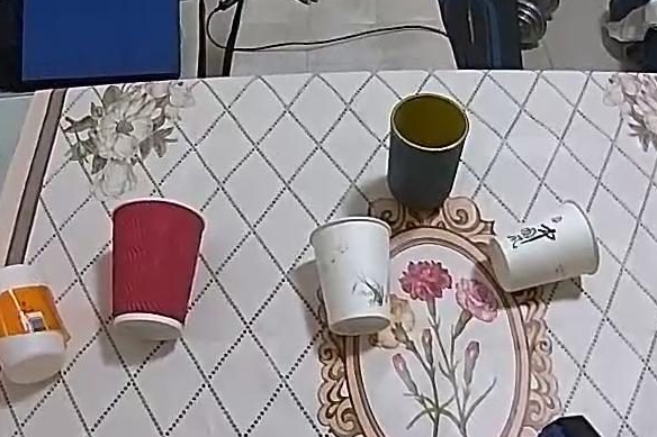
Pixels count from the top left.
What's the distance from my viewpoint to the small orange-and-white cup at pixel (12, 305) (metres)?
The camera is 0.601 m from the small orange-and-white cup at pixel (12, 305).
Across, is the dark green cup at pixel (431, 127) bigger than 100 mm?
No
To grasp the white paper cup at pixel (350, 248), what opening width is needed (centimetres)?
About 6.2 cm across.
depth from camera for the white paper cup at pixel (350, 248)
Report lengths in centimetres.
60.9 cm or so.
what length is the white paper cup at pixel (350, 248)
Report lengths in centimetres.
It's 10.5 cm long.
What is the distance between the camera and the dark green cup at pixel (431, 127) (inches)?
Its depth is about 25.8 in.
